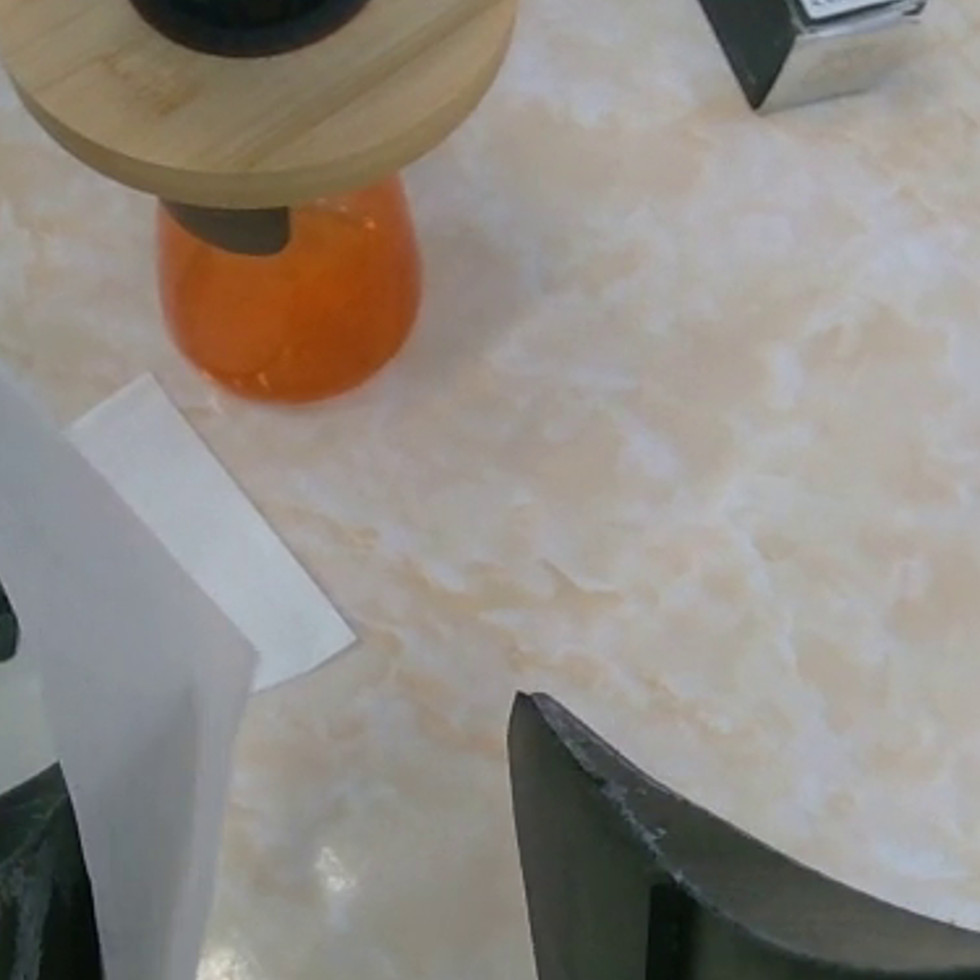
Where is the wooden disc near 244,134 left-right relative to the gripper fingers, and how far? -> 22 millimeters left
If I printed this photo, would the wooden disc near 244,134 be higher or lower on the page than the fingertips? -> higher
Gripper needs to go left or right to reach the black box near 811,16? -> right
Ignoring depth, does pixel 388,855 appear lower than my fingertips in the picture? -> yes
